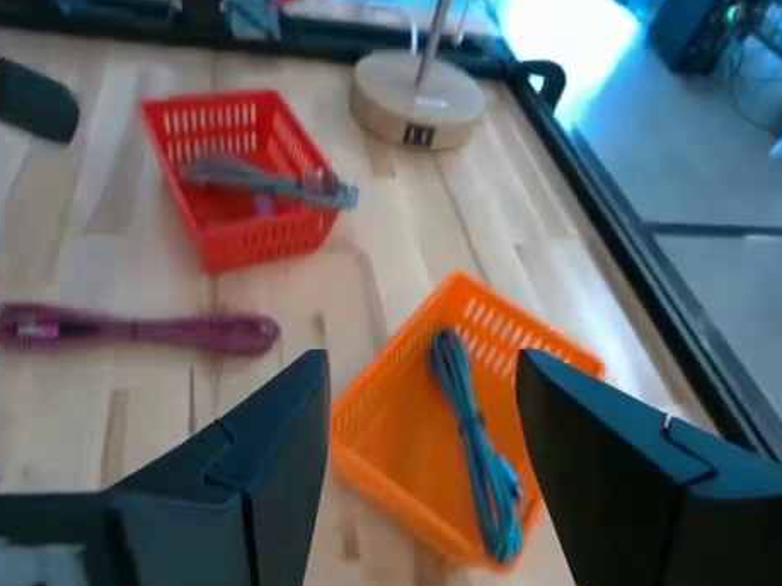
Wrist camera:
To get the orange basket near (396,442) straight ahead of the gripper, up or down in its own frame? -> down
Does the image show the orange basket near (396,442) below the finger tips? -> yes
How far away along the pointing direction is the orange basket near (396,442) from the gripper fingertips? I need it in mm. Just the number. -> 186
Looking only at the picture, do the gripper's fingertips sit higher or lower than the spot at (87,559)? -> higher
